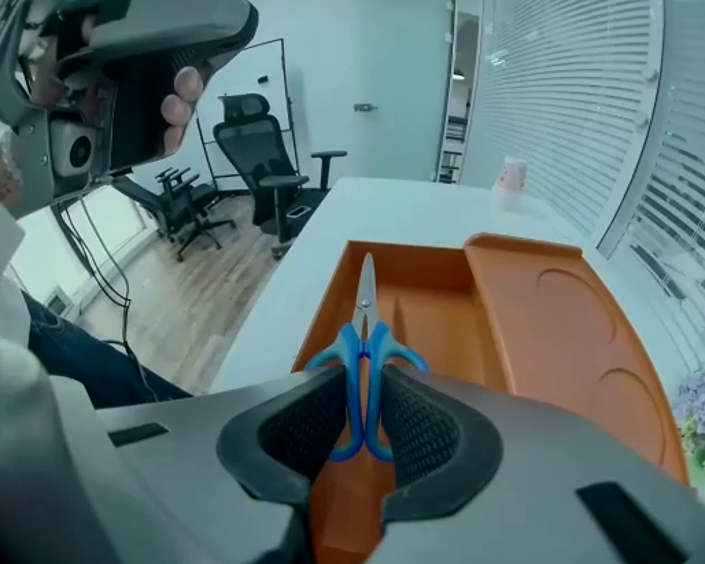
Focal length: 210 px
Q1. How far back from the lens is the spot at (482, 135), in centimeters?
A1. about 79.5 centimeters

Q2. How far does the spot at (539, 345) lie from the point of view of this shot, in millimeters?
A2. about 103 millimeters

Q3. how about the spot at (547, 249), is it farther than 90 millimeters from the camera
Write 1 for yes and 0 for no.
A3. 1

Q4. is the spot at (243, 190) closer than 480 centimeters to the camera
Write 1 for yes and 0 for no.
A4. 1

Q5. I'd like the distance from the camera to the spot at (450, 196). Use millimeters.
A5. about 416 millimeters

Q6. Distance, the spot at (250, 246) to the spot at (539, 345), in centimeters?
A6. about 198.4 centimeters

